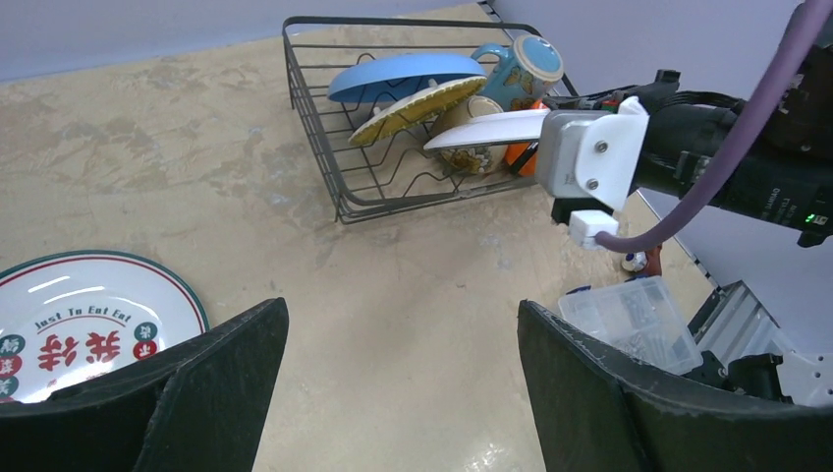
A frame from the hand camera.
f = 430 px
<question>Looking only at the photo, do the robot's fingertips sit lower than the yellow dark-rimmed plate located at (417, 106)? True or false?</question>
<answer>True</answer>
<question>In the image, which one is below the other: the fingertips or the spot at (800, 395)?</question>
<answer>The spot at (800, 395)</answer>
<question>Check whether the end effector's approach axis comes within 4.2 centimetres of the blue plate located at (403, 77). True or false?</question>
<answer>False</answer>
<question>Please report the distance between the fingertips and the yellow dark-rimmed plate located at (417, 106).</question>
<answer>35.0 centimetres</answer>
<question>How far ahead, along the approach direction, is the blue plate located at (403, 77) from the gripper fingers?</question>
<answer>33.3 centimetres</answer>
